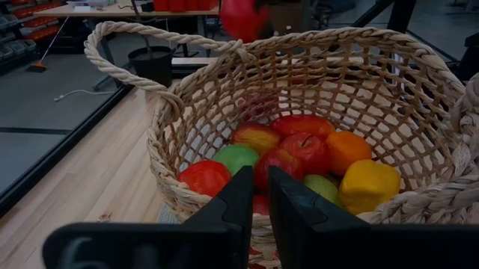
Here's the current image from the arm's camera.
The yellow pepper lies roughly 24.1 cm from the fingertips.
The green apple at column 322, row 186 lies roughly 21.2 cm from the fingertips.
The basket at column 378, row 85 lies roughly 27.1 cm from the fingertips.
